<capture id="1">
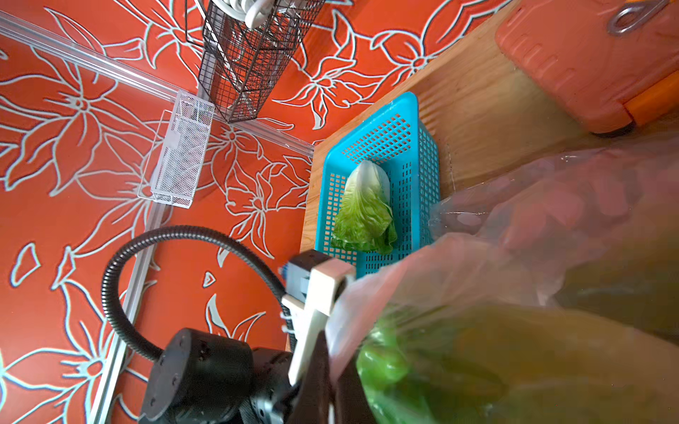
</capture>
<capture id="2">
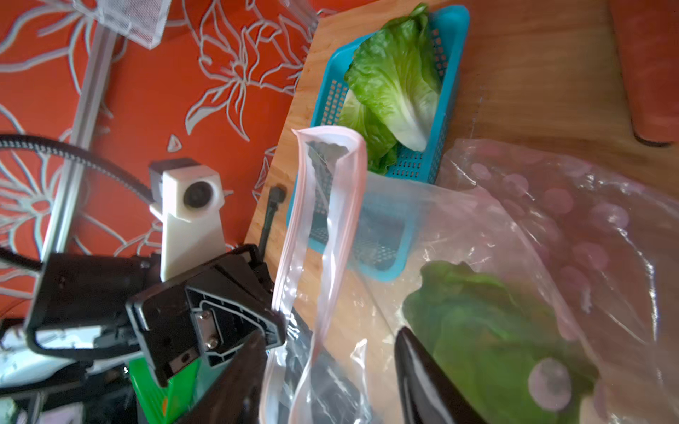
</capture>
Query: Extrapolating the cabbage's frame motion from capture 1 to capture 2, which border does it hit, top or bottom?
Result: Top.
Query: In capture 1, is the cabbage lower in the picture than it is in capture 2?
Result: Yes.
